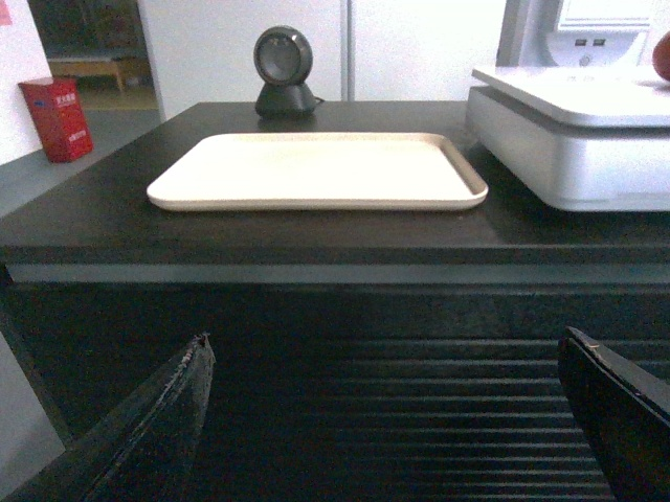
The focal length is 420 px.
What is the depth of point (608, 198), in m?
0.308
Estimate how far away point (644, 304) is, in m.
0.320
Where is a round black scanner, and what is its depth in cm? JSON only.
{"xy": [285, 68], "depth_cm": 66.0}
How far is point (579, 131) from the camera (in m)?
0.301
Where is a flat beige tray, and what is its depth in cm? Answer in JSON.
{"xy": [315, 170], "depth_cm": 46.0}
